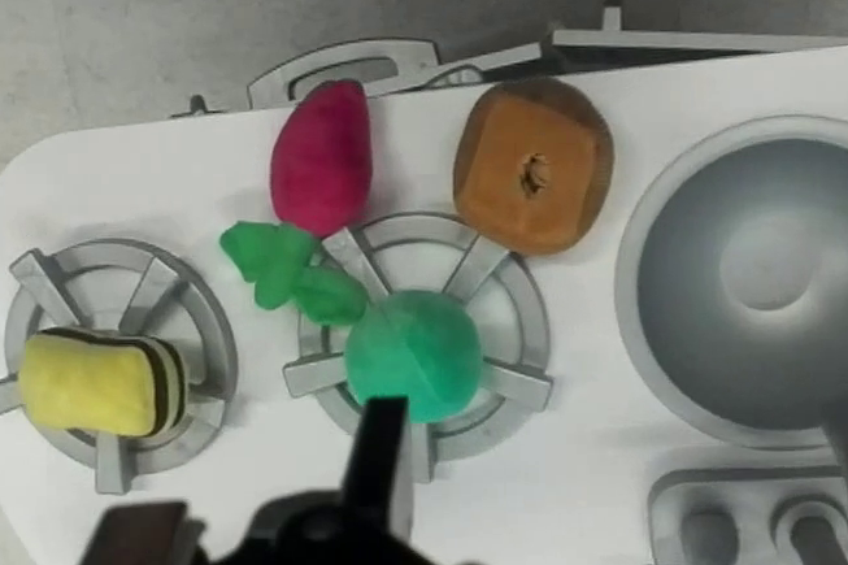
Planning a pinch grasp on the brown plush fruit: how wide is it? Answer in cm.
=> 7.1
